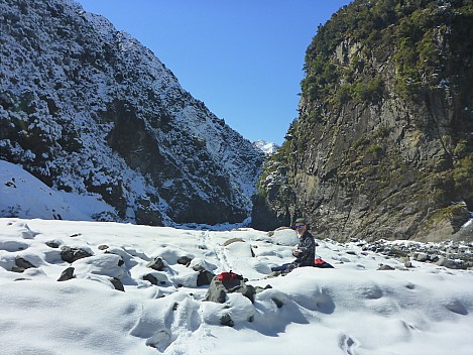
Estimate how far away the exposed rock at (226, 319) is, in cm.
422.7
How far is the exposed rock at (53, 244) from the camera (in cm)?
722.7
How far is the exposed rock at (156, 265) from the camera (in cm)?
692.2
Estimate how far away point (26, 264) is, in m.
5.758
